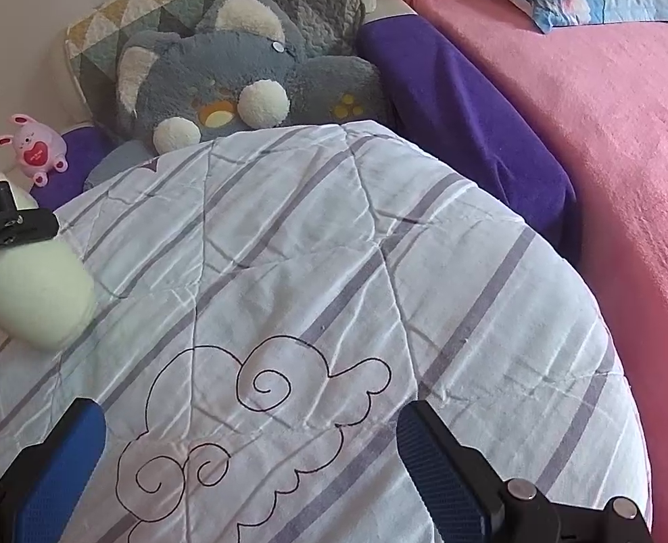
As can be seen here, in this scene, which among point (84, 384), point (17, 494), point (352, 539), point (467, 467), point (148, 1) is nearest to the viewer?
point (17, 494)

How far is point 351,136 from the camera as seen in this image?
0.966 feet

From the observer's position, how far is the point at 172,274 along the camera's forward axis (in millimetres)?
254

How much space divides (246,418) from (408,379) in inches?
3.07

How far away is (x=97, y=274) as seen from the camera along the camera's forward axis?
10.80 inches

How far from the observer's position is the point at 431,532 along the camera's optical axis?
139mm

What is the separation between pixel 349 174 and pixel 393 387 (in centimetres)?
14.1

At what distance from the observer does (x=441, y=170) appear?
25.8cm

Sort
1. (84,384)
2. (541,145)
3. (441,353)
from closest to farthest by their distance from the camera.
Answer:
(441,353) → (84,384) → (541,145)

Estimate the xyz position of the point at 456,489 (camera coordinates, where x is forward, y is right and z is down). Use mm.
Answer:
(80, 29, 46)

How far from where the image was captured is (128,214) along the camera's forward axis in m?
0.306

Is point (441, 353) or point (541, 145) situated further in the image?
point (541, 145)

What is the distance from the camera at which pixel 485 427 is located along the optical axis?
0.159 m

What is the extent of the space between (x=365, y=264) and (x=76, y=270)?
0.567ft

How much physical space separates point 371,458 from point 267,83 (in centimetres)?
70.7

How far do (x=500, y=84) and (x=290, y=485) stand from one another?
2.037ft

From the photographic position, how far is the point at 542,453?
0.146 meters

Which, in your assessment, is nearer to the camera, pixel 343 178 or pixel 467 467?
pixel 467 467

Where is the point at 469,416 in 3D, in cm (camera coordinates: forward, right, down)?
(16.4, 6.0, 6.0)

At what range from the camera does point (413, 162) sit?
26.3 cm

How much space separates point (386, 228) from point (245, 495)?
0.156 metres

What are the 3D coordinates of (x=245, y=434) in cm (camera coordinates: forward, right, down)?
(18.1, -3.9, 7.6)

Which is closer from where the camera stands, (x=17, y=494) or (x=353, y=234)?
(x=17, y=494)
